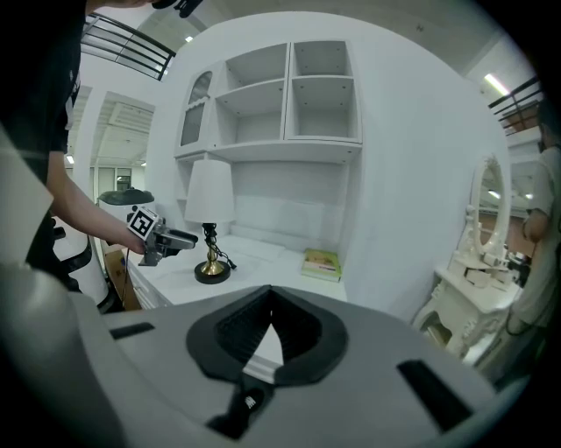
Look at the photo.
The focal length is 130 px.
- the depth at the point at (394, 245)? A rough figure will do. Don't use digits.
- Forty-six centimetres.
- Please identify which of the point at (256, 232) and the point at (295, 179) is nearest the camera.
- The point at (295, 179).
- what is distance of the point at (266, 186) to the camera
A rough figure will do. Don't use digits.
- Seventy-six centimetres.
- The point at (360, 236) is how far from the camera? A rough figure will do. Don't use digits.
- Forty-three centimetres.
